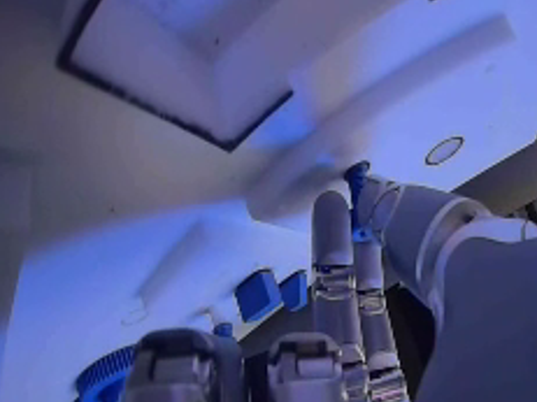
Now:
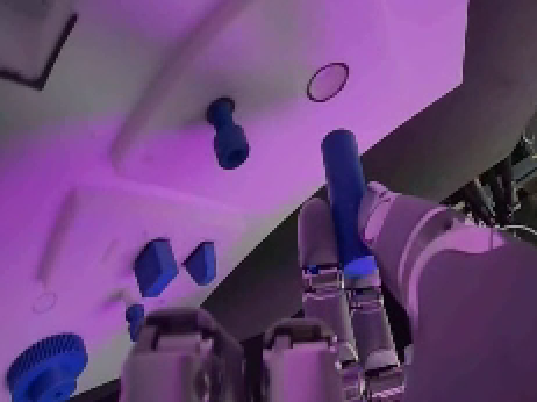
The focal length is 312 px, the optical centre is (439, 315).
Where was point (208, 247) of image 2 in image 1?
[301, 276]
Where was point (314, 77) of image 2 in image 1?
[436, 148]
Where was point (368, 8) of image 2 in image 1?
[492, 95]
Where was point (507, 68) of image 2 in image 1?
out of view
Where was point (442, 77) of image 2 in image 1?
[522, 139]
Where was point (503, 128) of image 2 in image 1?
out of view
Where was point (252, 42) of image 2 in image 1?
[403, 121]
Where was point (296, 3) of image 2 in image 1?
[447, 94]
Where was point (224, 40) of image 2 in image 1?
[383, 118]
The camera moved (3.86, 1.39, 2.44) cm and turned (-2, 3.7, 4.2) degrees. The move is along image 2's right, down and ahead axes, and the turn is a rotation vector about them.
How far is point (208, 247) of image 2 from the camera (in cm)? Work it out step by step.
Match in image 1: (301, 276)
Lens distortion: too large to triangulate
Depth by eye: about 15.9 cm
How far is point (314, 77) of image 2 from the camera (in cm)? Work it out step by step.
Match in image 1: (436, 148)
Lens distortion: too large to triangulate
Depth by eye: about 11.5 cm
